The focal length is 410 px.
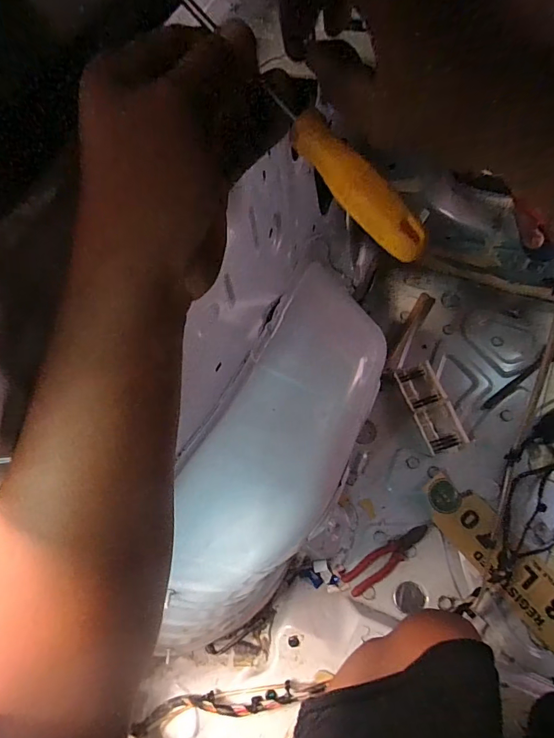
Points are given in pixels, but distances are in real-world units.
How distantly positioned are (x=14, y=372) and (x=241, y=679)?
74.5 centimetres

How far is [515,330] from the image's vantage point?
0.961 meters

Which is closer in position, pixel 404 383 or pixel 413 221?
pixel 413 221

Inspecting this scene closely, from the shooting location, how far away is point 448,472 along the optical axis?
82.5cm

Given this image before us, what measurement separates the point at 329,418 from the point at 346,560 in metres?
0.389

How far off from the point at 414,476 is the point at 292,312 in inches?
19.02

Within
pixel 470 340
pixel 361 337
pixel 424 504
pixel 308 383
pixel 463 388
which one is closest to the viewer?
pixel 308 383

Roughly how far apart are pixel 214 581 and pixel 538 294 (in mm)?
901

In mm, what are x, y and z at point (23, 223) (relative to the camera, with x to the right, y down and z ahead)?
(-120, -67, 217)

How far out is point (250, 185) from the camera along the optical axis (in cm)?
36.0

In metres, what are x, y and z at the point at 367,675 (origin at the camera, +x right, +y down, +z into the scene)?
(0.096, 0.325, 0.392)

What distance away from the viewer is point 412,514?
799 mm

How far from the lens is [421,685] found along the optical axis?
35.2cm

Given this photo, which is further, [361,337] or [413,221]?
[361,337]

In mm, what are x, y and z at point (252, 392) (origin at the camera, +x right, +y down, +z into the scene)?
(-28, 31, 498)

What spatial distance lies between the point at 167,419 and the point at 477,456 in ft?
2.578

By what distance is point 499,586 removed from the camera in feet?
2.361

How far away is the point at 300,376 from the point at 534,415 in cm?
62.8

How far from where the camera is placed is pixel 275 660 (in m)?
0.681

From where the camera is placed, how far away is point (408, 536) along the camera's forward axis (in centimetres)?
78.0

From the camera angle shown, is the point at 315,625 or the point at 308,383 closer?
the point at 308,383

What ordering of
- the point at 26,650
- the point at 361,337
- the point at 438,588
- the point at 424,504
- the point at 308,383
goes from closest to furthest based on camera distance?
the point at 26,650 < the point at 308,383 < the point at 361,337 < the point at 438,588 < the point at 424,504

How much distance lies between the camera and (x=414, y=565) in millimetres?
756
